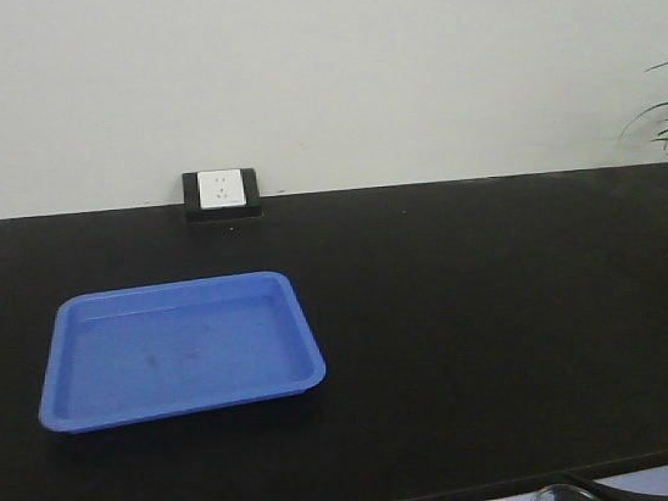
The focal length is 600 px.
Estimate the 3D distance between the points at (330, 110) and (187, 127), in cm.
28.1
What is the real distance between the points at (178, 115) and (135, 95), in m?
0.08
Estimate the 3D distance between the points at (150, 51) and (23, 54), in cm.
20.9
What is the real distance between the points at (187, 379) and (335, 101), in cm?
63.0
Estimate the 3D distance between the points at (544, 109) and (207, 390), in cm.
96.6
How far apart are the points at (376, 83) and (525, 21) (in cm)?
33.7
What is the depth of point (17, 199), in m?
1.11
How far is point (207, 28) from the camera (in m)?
1.06
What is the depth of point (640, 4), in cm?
124.4
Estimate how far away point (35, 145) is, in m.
1.08
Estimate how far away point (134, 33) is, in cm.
104.1
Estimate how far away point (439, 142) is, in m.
1.26
